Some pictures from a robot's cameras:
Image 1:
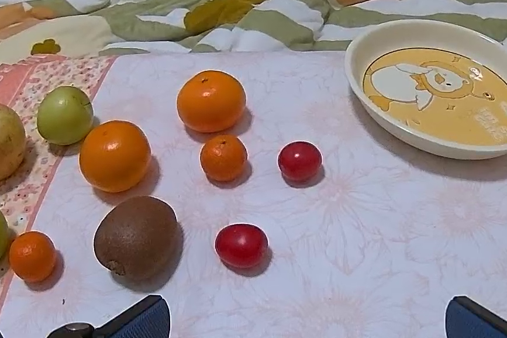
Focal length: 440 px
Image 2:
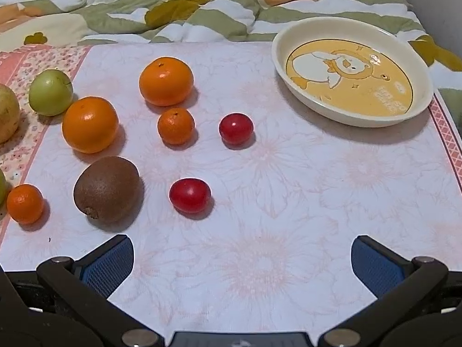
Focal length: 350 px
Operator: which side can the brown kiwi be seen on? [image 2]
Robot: left
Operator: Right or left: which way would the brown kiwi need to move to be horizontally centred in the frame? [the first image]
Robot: right
